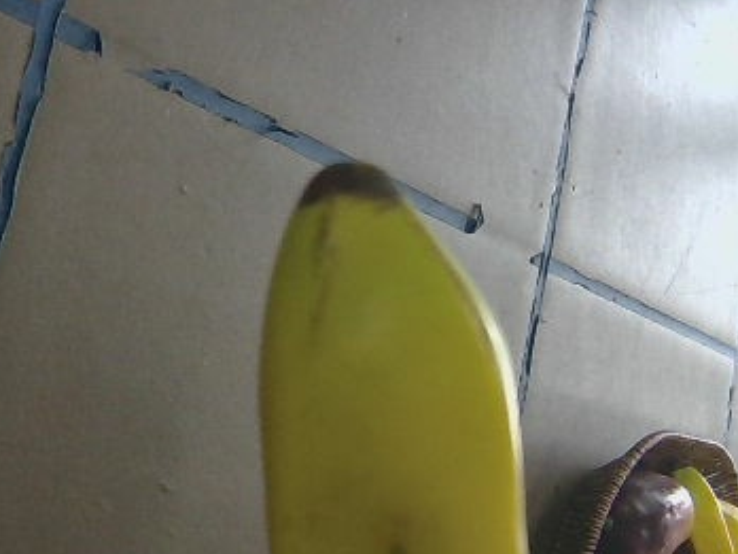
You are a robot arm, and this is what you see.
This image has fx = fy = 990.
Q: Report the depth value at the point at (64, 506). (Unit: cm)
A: 37.7 centimetres
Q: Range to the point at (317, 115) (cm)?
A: 47.4 centimetres
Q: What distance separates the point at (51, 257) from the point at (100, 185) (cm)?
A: 3.5 centimetres
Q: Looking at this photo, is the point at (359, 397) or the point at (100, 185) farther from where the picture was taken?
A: the point at (100, 185)
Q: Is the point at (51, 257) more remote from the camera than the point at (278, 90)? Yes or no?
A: no
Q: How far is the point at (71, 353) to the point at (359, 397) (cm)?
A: 28.6 centimetres
